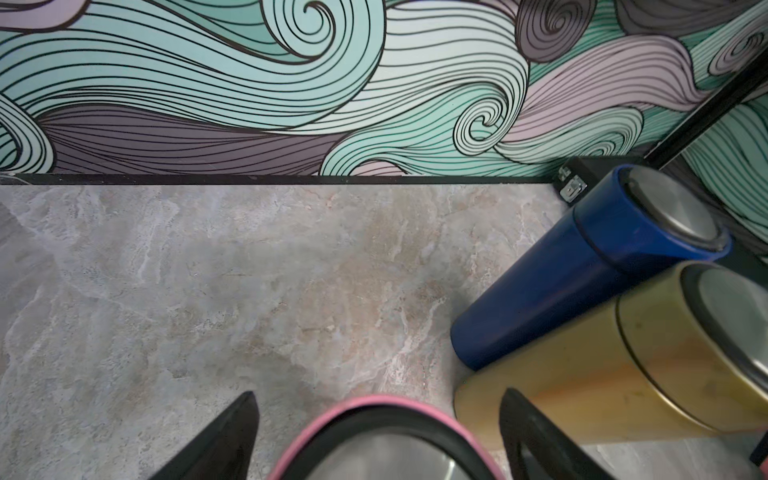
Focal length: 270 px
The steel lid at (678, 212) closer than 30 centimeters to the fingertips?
Yes.
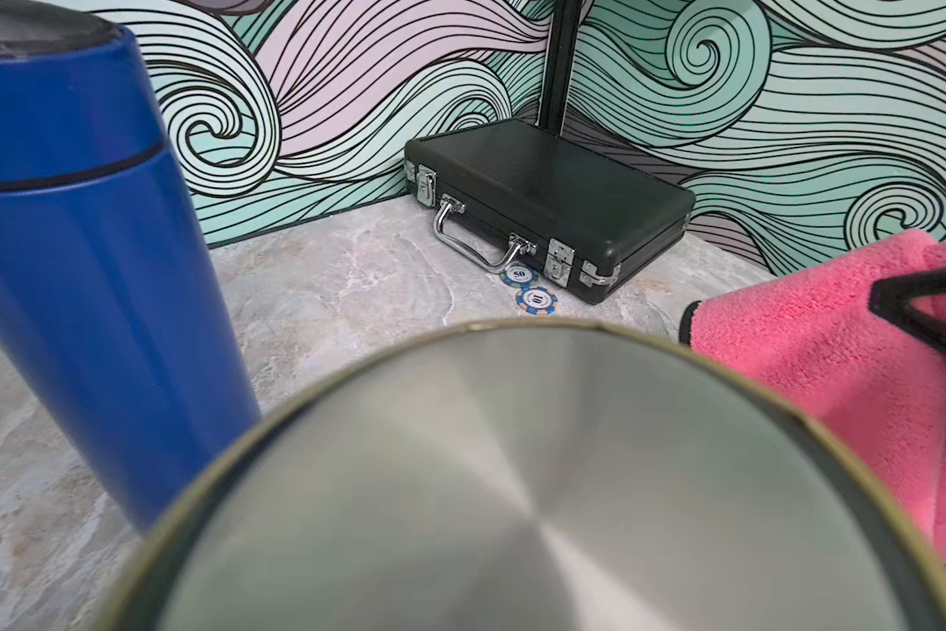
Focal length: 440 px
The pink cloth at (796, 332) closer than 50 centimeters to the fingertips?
Yes.
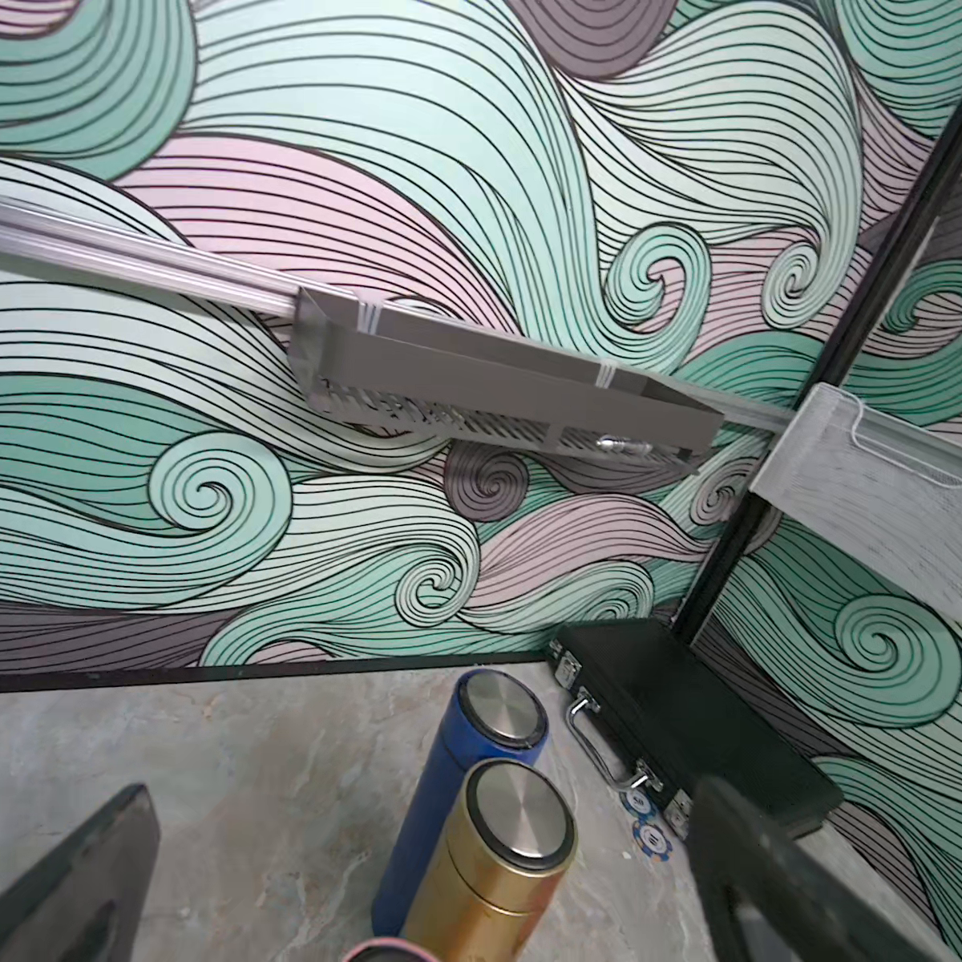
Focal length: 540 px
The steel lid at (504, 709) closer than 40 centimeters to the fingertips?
Yes.
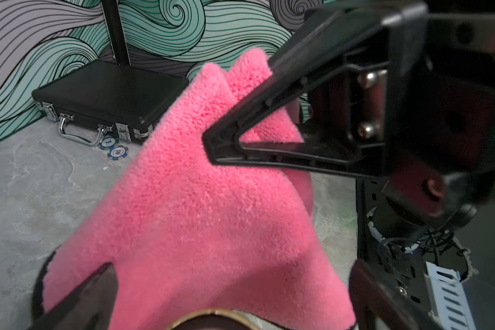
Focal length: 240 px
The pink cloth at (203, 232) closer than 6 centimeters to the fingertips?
Yes.
